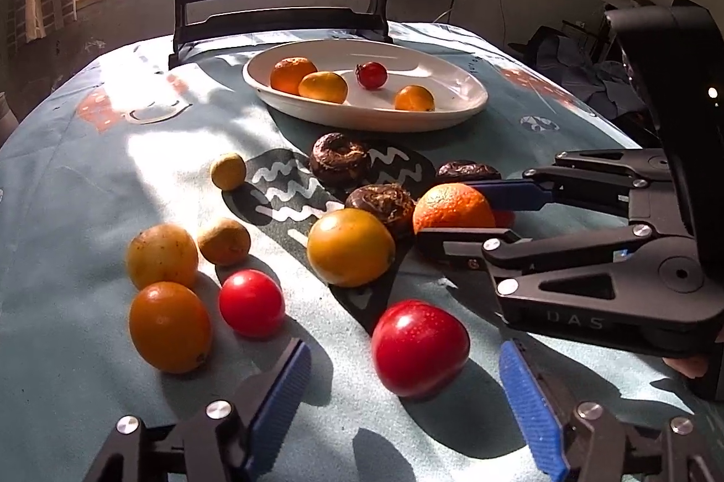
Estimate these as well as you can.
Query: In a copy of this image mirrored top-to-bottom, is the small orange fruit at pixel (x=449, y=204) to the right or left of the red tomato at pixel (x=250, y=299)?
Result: right
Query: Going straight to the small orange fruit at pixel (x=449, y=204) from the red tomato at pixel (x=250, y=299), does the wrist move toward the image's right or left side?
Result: right
